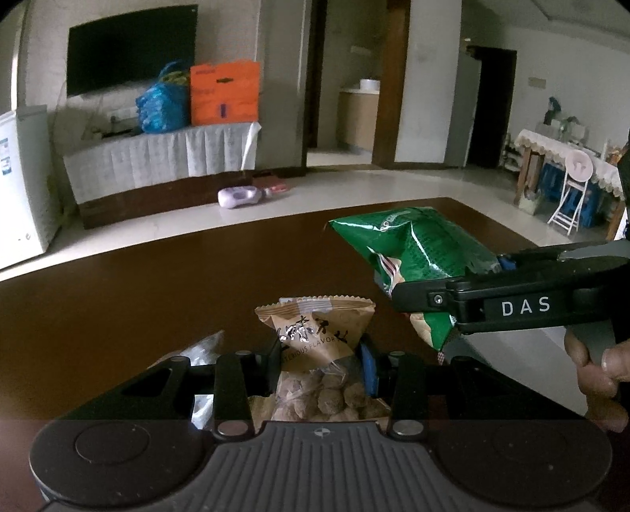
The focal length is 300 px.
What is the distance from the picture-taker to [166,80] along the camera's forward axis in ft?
4.88

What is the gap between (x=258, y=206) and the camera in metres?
1.91

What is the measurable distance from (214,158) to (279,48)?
108.0cm

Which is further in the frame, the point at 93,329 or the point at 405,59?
the point at 405,59

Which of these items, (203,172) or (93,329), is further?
(203,172)

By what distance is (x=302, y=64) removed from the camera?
207.5 centimetres

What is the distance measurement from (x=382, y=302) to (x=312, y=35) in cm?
250.1

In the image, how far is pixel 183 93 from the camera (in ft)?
4.92

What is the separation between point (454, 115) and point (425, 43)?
3.536 feet

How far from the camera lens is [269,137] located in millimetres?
2290

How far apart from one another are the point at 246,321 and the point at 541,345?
0.36 metres

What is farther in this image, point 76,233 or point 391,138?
point 391,138

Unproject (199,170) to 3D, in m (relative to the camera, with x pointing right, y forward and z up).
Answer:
(-0.731, 1.761, 0.544)

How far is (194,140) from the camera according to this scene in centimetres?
163.8

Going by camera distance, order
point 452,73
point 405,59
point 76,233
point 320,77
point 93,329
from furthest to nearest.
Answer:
point 320,77
point 452,73
point 405,59
point 76,233
point 93,329

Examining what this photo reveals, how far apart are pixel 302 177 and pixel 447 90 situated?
221.9cm

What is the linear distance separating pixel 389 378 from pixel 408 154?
11.512 ft

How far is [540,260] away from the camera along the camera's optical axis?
0.16 meters

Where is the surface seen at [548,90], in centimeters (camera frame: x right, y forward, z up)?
(348.6, 292.9, 254.1)

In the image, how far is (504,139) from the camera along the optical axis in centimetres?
393.9

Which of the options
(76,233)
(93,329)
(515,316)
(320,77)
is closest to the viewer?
(515,316)

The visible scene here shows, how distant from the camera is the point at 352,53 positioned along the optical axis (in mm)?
3419

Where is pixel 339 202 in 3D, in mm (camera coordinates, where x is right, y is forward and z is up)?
(166, 2063, 372)
